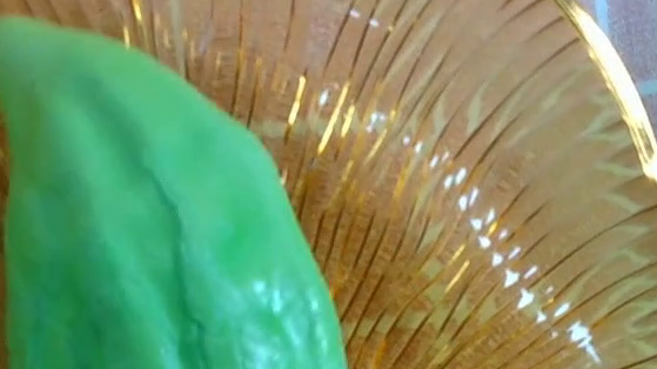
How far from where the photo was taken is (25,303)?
0.145 meters

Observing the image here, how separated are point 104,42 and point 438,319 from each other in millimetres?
85

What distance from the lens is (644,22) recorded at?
24.1cm

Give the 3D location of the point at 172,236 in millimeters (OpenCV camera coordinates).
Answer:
(-21, 7, 140)

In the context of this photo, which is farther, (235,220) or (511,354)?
(511,354)

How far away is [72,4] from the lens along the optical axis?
0.586ft

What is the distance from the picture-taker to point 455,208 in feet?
0.663

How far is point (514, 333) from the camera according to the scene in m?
0.205

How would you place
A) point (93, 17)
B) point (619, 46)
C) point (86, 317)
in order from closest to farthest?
point (86, 317), point (93, 17), point (619, 46)

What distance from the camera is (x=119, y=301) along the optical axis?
0.137 metres

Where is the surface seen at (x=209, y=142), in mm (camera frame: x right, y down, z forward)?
(-17, -6, 150)

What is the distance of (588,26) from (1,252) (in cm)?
10.9

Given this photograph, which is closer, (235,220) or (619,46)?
(235,220)

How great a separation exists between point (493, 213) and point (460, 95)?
0.023 metres

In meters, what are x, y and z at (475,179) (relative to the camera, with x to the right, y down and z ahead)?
(0.027, -0.001, 0.201)

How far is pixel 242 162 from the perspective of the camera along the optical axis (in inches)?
5.95

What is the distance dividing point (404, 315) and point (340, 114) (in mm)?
41

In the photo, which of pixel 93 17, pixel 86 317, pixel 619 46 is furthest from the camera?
pixel 619 46

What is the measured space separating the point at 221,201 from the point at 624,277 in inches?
3.59

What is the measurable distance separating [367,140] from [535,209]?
1.35 inches

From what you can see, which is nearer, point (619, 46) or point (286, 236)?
point (286, 236)

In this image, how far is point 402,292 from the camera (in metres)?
0.203

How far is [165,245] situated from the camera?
0.459ft
